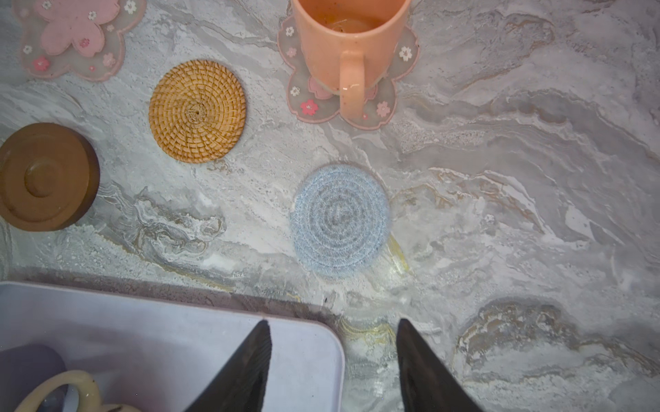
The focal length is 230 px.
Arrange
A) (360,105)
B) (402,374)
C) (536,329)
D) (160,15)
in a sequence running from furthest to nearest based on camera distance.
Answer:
(160,15) → (536,329) → (360,105) → (402,374)

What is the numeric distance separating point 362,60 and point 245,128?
147 mm

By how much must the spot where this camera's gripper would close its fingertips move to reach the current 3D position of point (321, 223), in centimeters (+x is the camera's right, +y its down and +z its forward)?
(-0.9, -3.0, 14.8)

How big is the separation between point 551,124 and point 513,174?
6.5 centimetres

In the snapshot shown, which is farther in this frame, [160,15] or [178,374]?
[160,15]

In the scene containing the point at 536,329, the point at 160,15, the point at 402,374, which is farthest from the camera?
the point at 160,15

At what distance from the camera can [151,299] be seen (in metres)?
0.235

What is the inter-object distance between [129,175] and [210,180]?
9.2 cm

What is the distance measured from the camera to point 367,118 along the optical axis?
25.0cm

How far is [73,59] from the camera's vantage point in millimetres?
263

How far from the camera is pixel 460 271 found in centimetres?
23.9

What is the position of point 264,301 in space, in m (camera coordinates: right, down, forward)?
(-0.068, 0.097, 0.242)

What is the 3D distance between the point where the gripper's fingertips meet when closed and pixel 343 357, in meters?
0.156

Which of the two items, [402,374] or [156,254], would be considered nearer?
[402,374]

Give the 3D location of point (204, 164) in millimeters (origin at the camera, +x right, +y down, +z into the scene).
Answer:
(-138, -38, 254)

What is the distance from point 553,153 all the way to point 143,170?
44.1 cm

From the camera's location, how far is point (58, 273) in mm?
250

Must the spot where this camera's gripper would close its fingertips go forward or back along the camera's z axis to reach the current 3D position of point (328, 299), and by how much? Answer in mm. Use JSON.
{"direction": "forward", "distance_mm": 145}

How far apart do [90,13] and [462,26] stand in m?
0.424

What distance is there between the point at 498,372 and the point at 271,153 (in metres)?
0.312

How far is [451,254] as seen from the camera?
240 mm

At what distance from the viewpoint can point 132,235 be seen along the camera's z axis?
251mm

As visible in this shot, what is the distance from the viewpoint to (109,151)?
0.258 m

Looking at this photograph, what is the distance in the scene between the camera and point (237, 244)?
247mm

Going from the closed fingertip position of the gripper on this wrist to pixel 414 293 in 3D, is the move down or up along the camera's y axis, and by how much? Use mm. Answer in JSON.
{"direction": "down", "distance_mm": 37}

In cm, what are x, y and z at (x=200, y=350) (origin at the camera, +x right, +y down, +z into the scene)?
(-13.3, 14.2, 23.8)
